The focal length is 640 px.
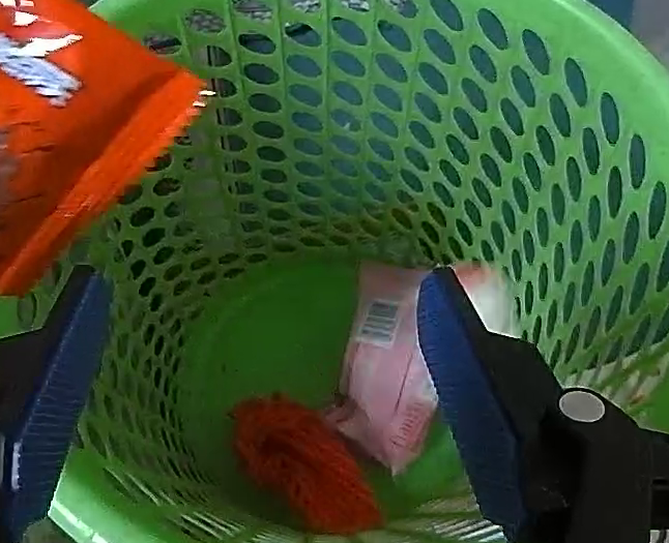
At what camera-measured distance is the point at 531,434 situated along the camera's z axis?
0.267 feet

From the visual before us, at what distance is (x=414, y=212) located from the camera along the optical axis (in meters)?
0.386

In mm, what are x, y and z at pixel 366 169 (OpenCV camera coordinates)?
(19, -59, 369)

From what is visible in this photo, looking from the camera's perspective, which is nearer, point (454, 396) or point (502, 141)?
point (454, 396)

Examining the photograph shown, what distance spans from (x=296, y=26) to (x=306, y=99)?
0.154 feet

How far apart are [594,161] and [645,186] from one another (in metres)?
0.035

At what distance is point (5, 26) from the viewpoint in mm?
116

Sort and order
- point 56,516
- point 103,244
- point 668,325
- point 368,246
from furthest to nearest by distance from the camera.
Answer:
point 368,246, point 103,244, point 668,325, point 56,516

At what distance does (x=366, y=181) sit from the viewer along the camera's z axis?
1.236 ft

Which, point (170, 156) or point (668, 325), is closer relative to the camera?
point (668, 325)

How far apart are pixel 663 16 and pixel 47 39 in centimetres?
54.7

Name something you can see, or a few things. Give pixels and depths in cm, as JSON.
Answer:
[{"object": "pink packet", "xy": [387, 382], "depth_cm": 37.2}, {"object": "basket", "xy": [651, 92], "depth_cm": 21.8}]

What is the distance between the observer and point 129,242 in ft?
0.957

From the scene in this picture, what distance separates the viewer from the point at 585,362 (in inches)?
10.28

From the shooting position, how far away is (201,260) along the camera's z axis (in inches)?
14.64

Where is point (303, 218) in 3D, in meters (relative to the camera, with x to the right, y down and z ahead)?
(-0.019, -0.033, 0.403)

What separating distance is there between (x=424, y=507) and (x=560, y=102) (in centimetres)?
22.5

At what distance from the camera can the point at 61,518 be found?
0.142m
